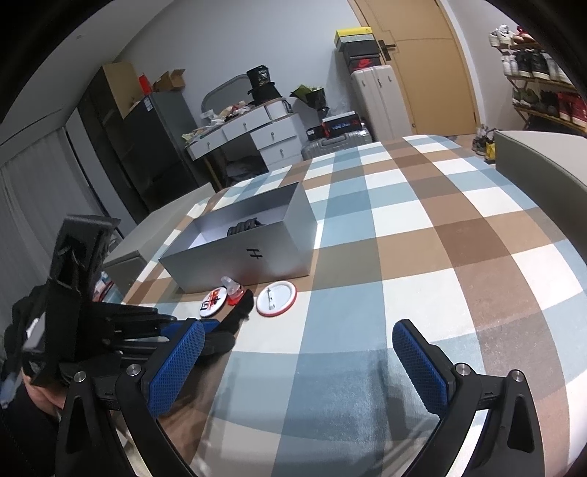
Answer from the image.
- Say which is nearer to the lens: point x=149, y=272 or point x=298, y=444.
A: point x=149, y=272
B: point x=298, y=444
- B
- Distance, point x=258, y=124 to point x=396, y=231?
A: 5.3 feet
B: 10.7 feet
C: 7.5 feet
- A
- If I'm looking through this camera, how far away is point x=270, y=74?
A: 7.2 feet
B: 3.5 feet
C: 5.0 feet
- C
